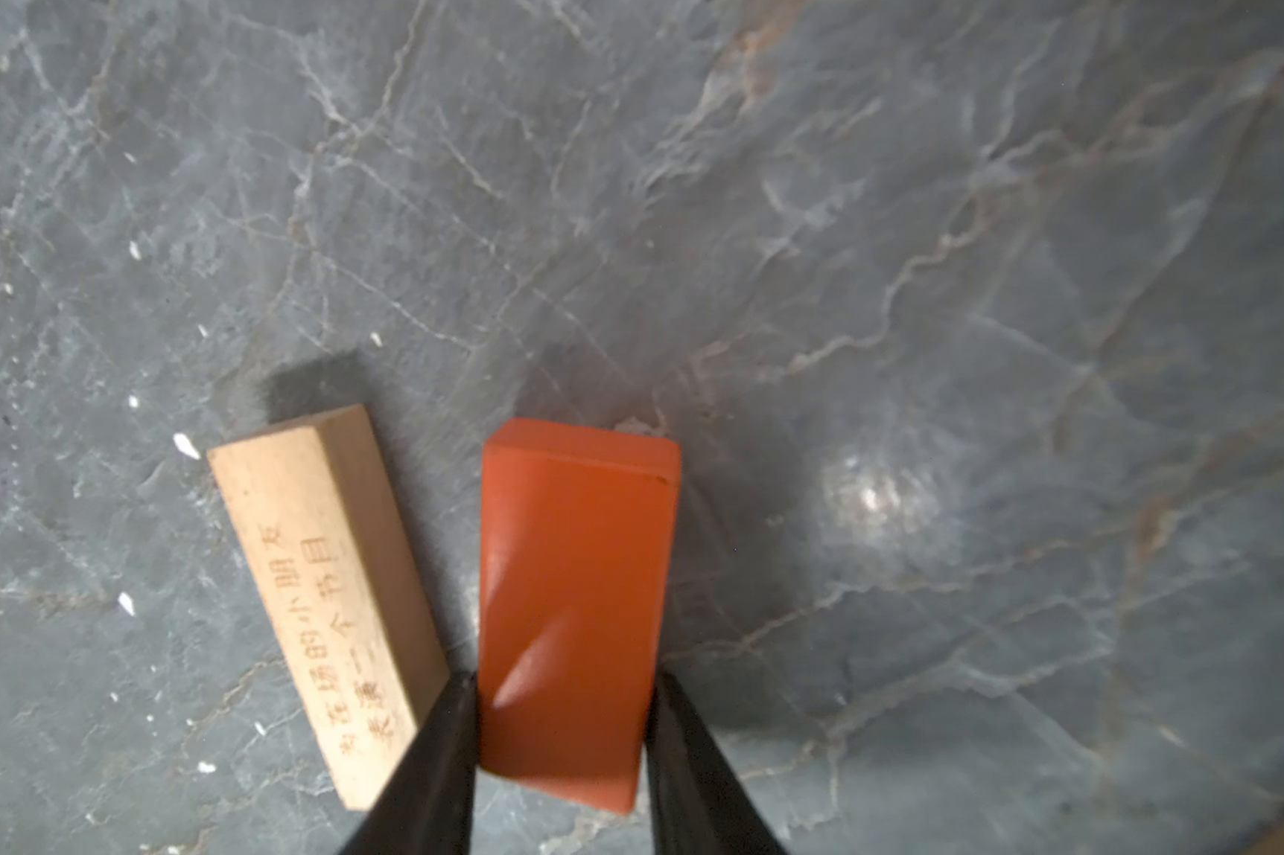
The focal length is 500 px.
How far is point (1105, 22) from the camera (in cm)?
6.3
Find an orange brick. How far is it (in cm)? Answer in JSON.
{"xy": [577, 580], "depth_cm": 7.7}
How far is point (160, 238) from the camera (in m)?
0.10
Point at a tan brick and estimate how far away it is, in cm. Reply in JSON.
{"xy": [313, 565], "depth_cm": 9.2}
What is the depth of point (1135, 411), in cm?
7.1
